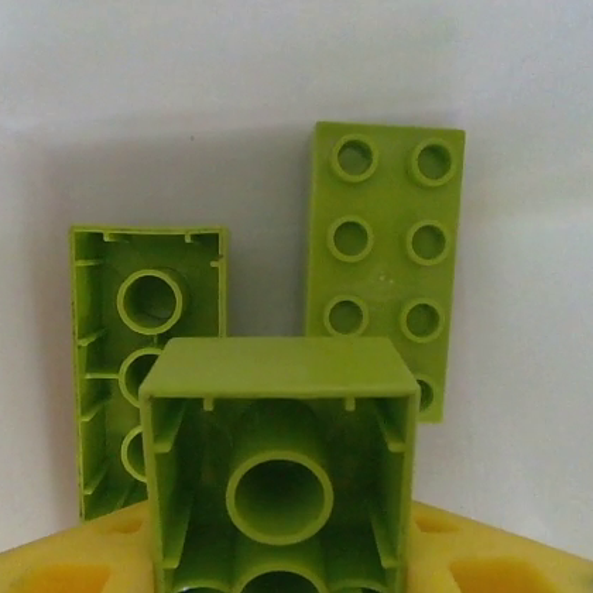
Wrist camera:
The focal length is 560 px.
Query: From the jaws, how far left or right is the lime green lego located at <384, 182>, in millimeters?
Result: right by 22
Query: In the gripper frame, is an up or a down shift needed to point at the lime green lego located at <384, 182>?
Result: up
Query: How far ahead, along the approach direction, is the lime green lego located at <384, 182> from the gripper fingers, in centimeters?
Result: 4.4
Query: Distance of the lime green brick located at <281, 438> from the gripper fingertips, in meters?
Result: 0.027
